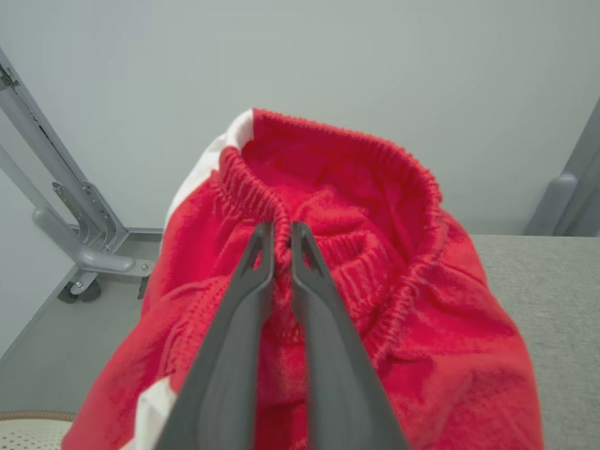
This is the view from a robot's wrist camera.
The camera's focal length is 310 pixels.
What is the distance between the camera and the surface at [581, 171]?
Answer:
approx. 49.8 cm
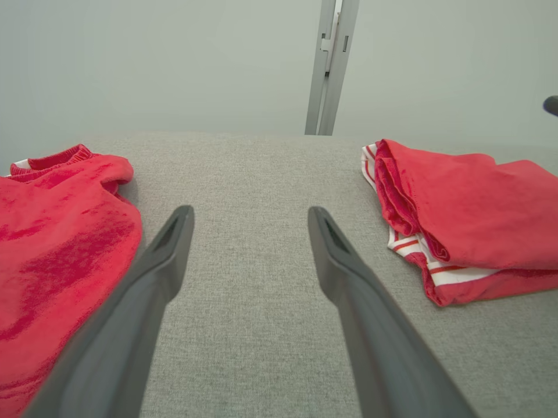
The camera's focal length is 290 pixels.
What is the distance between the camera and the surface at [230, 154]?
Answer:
approx. 39.2 cm
